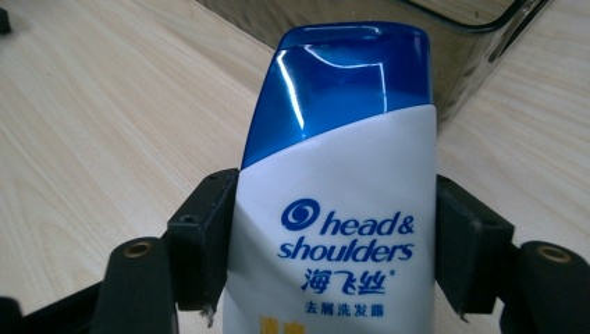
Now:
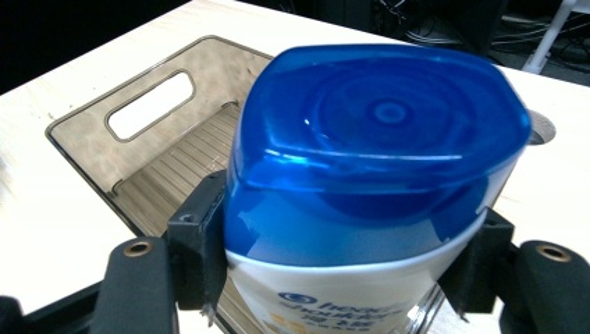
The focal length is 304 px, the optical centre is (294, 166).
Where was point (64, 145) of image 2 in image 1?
out of view
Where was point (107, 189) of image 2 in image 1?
out of view
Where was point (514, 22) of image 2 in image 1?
out of view
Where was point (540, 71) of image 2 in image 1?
out of view
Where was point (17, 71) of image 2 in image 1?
out of view
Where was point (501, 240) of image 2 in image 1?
on the gripper
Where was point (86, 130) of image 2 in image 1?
out of view
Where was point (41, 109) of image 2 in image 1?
out of view
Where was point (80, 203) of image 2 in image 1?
out of view
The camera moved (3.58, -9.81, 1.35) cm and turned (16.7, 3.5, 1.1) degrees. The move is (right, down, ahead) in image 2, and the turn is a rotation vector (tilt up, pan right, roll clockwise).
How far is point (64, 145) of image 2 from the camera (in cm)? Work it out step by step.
Same point in image 1: out of view, so can't triangulate
Depth: about 21.8 cm
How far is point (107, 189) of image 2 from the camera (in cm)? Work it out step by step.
Same point in image 1: out of view, so can't triangulate
Depth: about 26.9 cm
